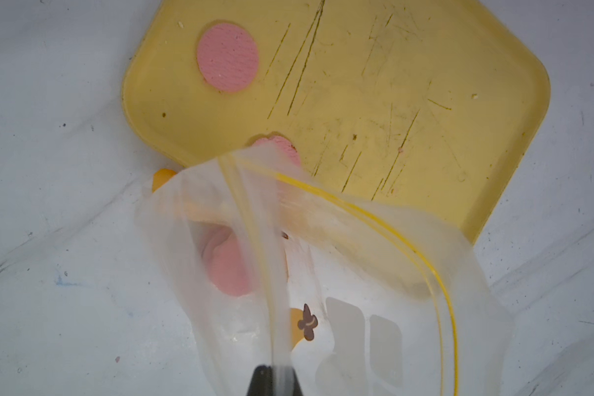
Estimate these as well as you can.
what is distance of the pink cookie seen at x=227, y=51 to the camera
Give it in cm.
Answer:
23.1
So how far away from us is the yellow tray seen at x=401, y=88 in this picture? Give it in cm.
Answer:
26.8
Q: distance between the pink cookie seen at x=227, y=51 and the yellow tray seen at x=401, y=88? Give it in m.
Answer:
0.142
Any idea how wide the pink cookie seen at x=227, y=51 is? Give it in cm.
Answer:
4.3
